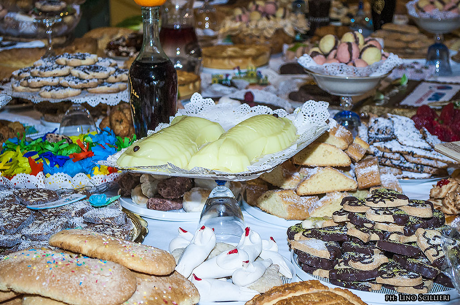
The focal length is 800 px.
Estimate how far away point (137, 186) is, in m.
1.465
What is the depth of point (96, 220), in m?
1.323
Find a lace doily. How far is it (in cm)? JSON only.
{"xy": [230, 118], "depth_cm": 151.2}
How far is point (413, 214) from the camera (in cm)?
129.3
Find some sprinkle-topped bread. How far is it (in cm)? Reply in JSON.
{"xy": [116, 251], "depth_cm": 110.9}
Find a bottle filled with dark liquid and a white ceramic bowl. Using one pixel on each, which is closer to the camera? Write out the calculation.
Bottle filled with dark liquid: pixel (152, 80), depth ≈ 156.5 cm
White ceramic bowl: pixel (346, 84), depth ≈ 176.1 cm
Compare the depths: 156.5 < 176.1
Closer to the camera: bottle filled with dark liquid
